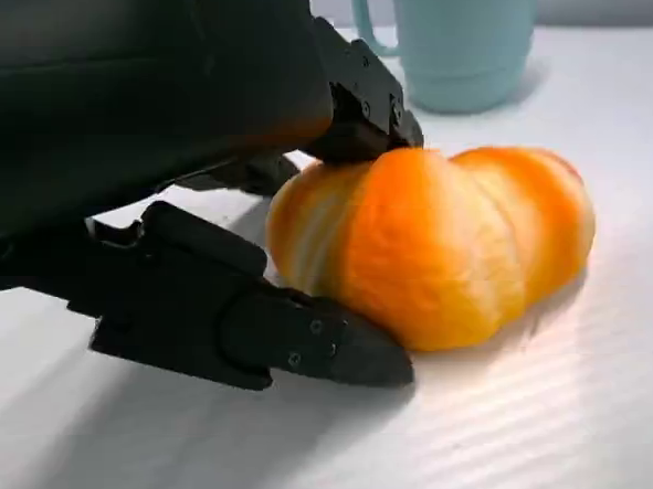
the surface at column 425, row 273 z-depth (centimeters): 10.5
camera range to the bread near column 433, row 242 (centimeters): 10.5
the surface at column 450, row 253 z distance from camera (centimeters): 10.6
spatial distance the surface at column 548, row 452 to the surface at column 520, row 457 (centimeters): 0.7
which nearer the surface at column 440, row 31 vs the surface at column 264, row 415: surface at column 264, row 415
